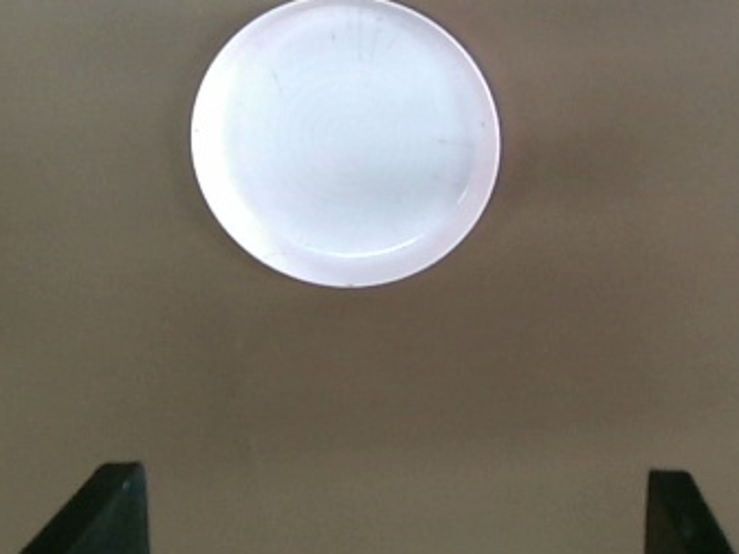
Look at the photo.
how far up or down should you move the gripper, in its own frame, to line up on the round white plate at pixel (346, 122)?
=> Approximately 5.3 centimetres up.
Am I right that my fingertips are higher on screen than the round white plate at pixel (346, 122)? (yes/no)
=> No.
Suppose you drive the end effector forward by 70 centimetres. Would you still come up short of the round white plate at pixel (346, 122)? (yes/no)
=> No
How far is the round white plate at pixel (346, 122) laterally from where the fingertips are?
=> About 5.6 centimetres to the left, I think.
